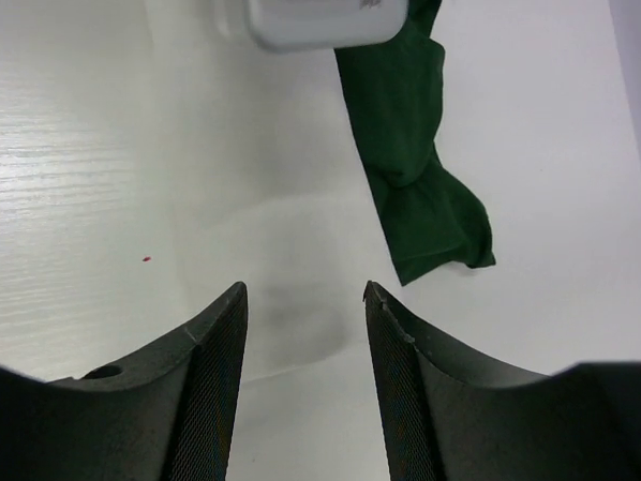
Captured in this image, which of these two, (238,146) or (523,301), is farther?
(523,301)

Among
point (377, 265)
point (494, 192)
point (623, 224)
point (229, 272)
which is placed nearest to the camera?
point (229, 272)

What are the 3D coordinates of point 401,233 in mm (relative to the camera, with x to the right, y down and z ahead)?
(51, -5, 269)

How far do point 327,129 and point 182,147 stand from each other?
0.087 m

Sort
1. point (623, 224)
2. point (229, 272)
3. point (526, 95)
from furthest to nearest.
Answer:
point (623, 224), point (526, 95), point (229, 272)

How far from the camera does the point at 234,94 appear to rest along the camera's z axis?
0.236m

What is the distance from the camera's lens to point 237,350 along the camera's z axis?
0.416 ft

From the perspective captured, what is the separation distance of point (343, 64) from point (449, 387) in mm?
226

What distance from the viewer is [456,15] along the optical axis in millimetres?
333

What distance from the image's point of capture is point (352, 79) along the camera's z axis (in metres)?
0.251

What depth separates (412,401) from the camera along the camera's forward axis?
0.086 m

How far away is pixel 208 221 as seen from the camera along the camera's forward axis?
0.728 ft

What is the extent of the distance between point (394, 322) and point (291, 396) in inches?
5.77

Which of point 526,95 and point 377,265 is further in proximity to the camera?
point 526,95

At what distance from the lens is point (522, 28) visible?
1.219 ft

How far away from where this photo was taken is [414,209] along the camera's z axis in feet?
0.891

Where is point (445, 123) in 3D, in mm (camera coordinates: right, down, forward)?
(93, -87, 313)

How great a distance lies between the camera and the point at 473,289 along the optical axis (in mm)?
307

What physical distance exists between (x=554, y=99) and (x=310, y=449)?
1.184 feet

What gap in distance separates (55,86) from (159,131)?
1.98 inches

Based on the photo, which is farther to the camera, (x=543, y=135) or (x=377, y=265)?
(x=543, y=135)

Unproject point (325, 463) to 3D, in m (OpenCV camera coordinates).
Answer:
(0.003, 0.127, 0.238)

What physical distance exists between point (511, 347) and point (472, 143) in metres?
0.159
